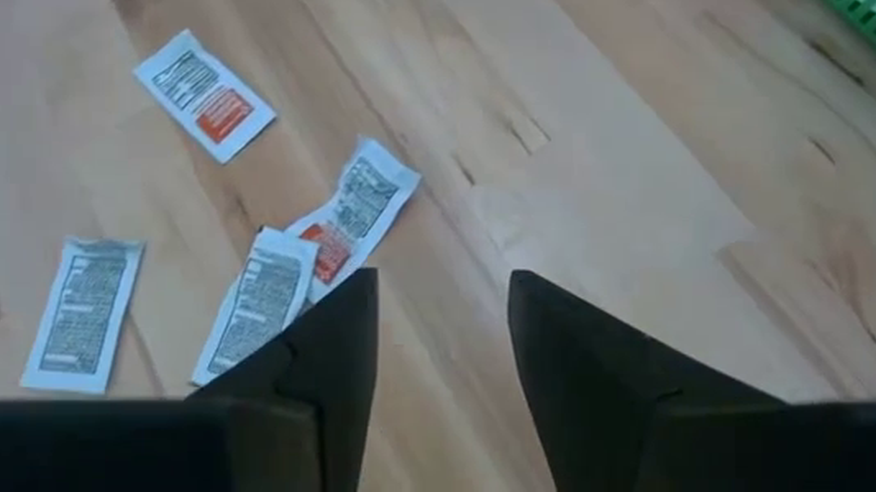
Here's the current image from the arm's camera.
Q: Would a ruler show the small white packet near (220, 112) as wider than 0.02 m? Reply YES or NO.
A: YES
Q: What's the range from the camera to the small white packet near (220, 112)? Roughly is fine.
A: 0.23 m
